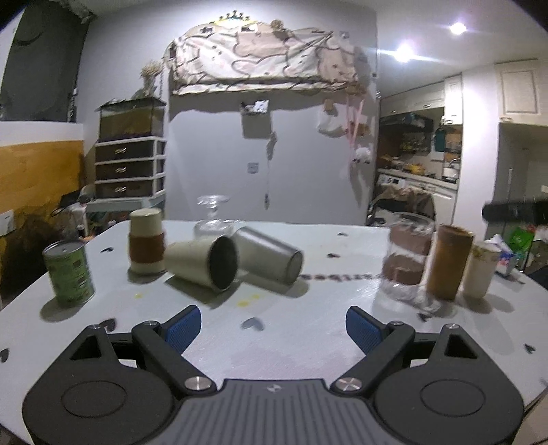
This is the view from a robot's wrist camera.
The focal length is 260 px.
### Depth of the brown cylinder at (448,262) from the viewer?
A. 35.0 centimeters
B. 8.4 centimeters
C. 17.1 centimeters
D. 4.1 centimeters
A.

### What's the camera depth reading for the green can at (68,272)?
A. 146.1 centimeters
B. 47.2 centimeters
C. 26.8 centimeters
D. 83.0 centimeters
C.

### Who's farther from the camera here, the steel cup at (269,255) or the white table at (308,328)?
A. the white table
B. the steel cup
B.

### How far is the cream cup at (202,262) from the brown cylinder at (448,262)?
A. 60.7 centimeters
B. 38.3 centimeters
B.

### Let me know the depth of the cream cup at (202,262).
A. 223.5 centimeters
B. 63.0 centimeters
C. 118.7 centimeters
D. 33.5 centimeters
D.

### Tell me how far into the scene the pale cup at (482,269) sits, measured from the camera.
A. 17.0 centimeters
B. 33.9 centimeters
B.

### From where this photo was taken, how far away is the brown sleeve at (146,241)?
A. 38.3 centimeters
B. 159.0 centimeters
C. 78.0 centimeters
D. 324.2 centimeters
A.

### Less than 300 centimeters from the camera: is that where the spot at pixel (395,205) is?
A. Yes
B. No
A.

